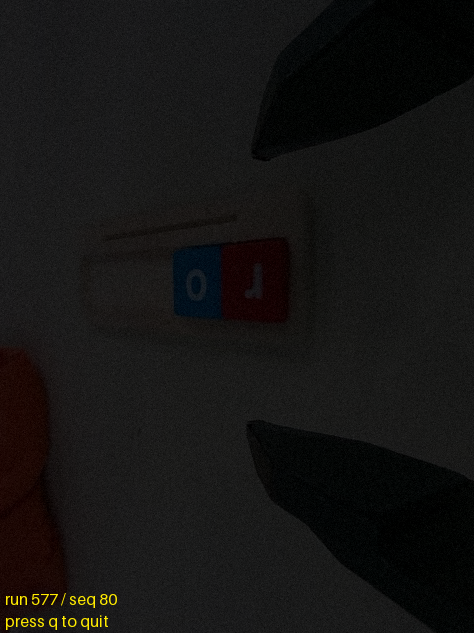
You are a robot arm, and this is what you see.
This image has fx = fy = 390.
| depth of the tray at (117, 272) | 23 cm |
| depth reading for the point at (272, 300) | 15 cm |
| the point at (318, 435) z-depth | 9 cm |
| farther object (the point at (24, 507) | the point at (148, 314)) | the point at (24, 507) |
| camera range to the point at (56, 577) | 31 cm |
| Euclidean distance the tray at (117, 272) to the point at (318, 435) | 17 cm |
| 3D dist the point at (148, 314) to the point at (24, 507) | 21 cm |
